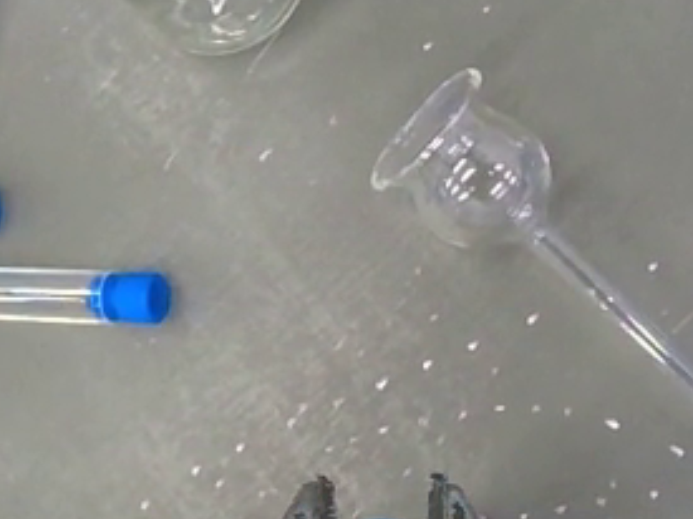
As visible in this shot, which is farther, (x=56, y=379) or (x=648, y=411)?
(x=56, y=379)

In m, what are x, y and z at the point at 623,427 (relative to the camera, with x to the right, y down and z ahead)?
(0.065, 0.039, 0.223)

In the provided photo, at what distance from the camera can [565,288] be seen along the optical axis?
0.759 feet

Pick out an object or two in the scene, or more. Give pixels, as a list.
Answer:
- thin glass funnel (464,177)

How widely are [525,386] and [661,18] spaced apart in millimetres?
93

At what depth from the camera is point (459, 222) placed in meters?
0.228

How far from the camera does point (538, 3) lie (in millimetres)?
244

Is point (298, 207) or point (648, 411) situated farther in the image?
point (298, 207)

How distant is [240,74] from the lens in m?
0.257

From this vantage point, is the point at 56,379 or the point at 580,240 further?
the point at 56,379

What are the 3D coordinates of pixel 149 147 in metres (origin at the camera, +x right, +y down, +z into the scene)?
(-0.049, -0.028, 0.259)

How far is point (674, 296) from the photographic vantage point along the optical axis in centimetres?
22.6

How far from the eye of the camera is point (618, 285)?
22.9 cm

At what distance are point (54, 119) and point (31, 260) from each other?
0.037 meters

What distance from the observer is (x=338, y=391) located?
0.239 meters

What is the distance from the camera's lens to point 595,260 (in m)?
0.231

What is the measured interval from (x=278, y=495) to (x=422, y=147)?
90 millimetres

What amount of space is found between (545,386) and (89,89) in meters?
0.139
